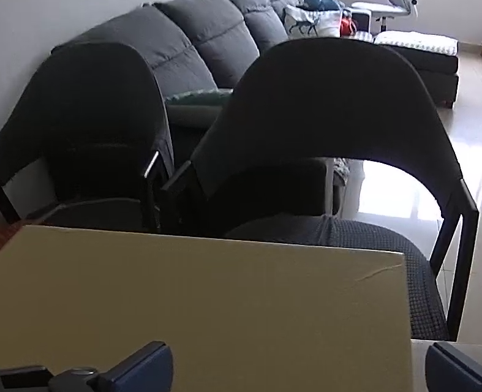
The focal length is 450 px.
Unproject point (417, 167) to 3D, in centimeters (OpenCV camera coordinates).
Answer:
(32.9, -5.8, 82.2)

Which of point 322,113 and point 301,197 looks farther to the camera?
point 301,197

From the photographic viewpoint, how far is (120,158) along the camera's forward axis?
1098 mm

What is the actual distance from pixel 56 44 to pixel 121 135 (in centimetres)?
41.2

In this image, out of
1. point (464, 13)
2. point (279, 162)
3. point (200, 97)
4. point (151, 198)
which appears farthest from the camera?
point (464, 13)

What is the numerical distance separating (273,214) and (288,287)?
0.847 m

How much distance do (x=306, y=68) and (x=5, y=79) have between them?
745 millimetres

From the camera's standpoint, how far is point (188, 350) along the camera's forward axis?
158 millimetres

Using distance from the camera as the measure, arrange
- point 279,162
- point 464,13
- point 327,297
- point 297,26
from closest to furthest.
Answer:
point 327,297 → point 279,162 → point 297,26 → point 464,13

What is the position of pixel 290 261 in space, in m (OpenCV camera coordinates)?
(0.021, 0.028, 0.194)

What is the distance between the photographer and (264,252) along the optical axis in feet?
0.659

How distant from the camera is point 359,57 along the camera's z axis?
81.0 centimetres

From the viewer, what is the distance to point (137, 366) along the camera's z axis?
0.107 meters

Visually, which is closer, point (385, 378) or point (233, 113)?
point (385, 378)

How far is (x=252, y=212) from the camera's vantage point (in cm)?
101.0

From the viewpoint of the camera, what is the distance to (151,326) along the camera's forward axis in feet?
0.558

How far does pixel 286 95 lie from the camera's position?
85.8 centimetres

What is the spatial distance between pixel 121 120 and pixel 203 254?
887 mm

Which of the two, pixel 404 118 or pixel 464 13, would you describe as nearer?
pixel 404 118

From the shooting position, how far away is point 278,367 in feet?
0.487

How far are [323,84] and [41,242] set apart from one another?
68.6cm

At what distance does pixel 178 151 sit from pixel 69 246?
2.863 feet

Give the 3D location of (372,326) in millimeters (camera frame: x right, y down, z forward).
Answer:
(48, 49, 162)
